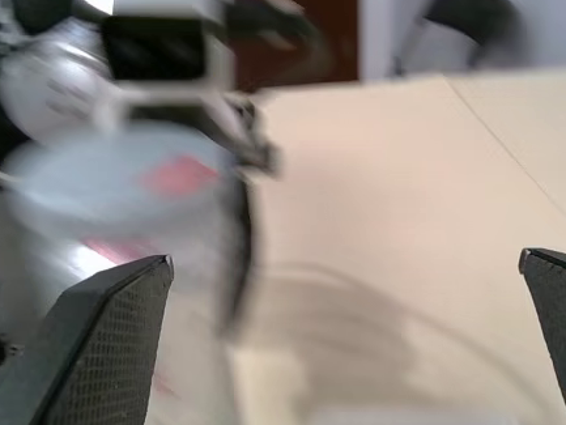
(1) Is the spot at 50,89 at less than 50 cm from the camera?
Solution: yes
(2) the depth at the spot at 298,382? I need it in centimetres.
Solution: Along the camera's viewing axis, the spot at 298,382 is 30.4 cm out.
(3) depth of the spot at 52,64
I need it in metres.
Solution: The spot at 52,64 lies at roughly 0.270 m from the camera.
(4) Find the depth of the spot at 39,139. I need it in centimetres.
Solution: The distance between the lens and the spot at 39,139 is 29.0 cm.
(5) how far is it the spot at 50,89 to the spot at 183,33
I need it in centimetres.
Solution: The Euclidean distance from the spot at 50,89 to the spot at 183,33 measures 13.2 cm.
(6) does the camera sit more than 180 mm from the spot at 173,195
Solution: no
